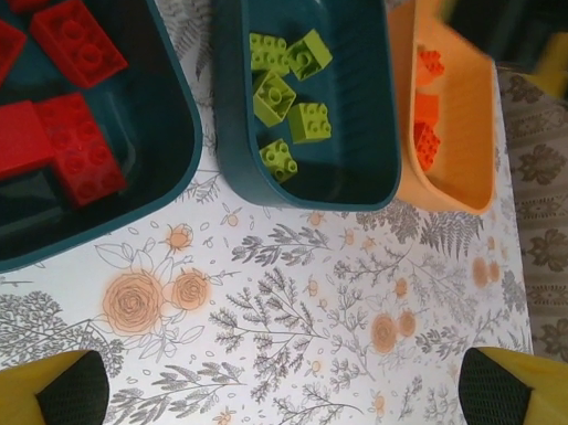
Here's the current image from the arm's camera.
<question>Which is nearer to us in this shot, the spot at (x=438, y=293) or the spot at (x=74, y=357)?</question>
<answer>spot at (x=74, y=357)</answer>
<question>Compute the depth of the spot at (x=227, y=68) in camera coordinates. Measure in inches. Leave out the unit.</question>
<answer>12.3</answer>
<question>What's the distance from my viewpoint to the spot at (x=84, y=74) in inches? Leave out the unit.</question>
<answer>10.3</answer>
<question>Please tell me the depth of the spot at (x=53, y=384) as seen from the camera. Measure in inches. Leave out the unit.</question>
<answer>2.9</answer>
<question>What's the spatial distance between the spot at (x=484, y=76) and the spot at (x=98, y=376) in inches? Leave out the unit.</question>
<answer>22.3</answer>
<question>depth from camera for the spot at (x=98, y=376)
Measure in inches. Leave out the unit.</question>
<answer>3.5</answer>
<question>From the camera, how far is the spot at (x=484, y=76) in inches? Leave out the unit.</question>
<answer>21.0</answer>
